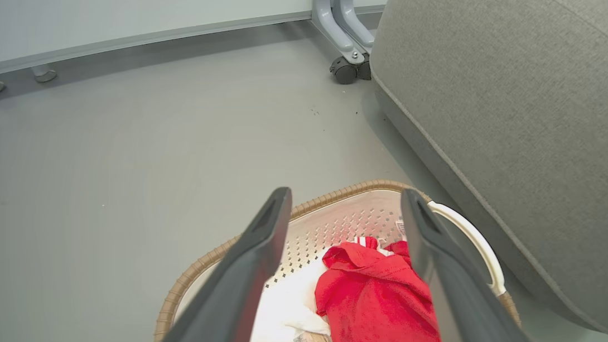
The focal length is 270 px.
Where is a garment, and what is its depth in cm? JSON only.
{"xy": [374, 302], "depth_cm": 29.6}
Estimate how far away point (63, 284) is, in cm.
33.8
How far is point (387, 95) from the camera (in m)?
0.480
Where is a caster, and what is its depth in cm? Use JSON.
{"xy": [342, 69], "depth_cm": 61.0}
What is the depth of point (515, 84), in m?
0.286
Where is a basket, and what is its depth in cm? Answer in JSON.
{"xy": [357, 211], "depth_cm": 34.0}
